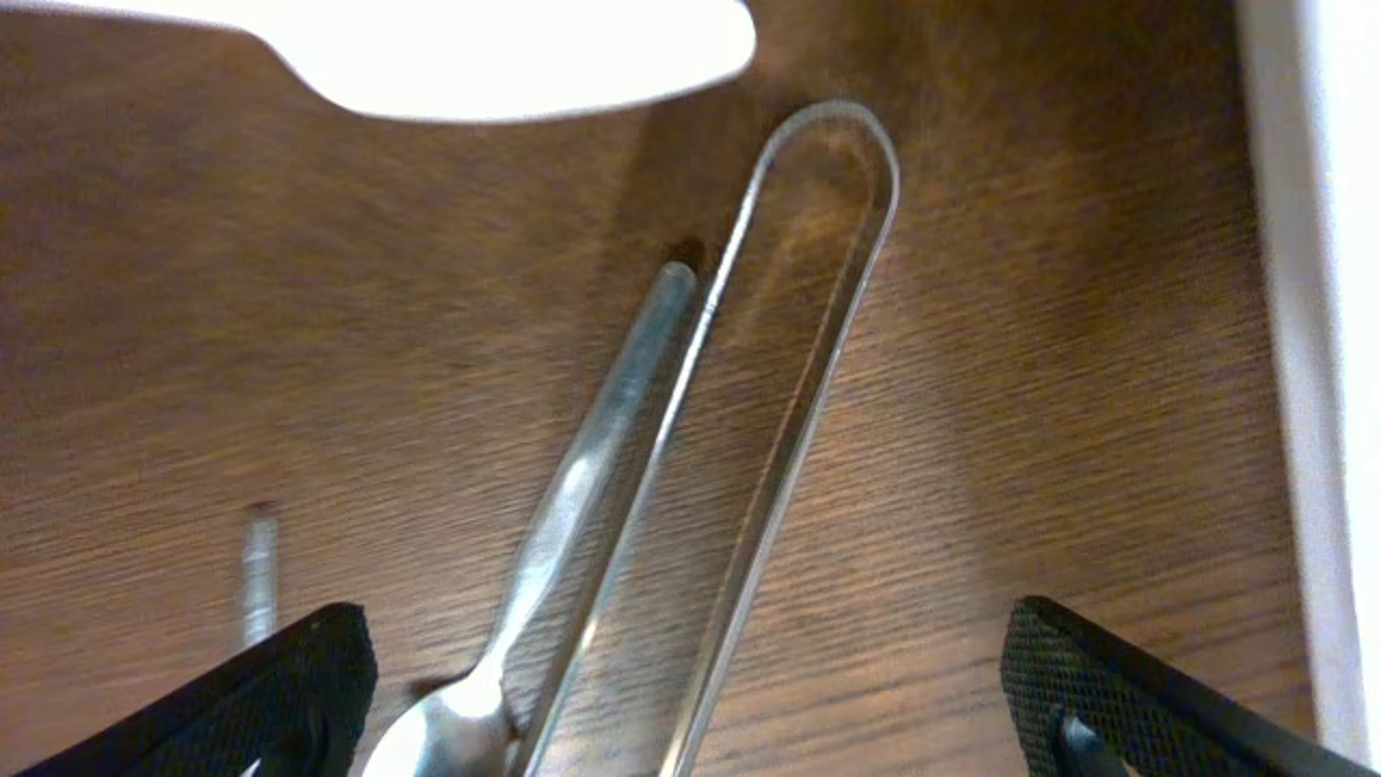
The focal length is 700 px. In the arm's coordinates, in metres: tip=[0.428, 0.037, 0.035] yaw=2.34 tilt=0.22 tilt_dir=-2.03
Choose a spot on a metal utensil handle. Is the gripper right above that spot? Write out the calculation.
Metal utensil handle: pixel (592, 454)
Where the gripper would land: (706, 507)
Error right in the picture ≈ -0.023 m
Error up in the picture ≈ 0.010 m
Picture right, in the arm's axes = (cos(yaw), sin(yaw)) = (cos(2.34), sin(2.34)) = (-0.696, 0.718)
Picture up, in the arm's axes = (-sin(yaw), cos(yaw)) = (-0.718, -0.696)
Move = error right × picture right + error up × picture up = -0.023 × (-0.696, 0.718) + 0.010 × (-0.718, -0.696) = (0.009, -0.023) m
Goal = tip + move = (0.428, 0.037) + (0.009, -0.023) = (0.437, 0.014) m
Length of the move = √(0.009² + (-0.023)²) = 0.025 m
Lined up (within 0.02 m)? 0.025 ≥ 0.02, so no
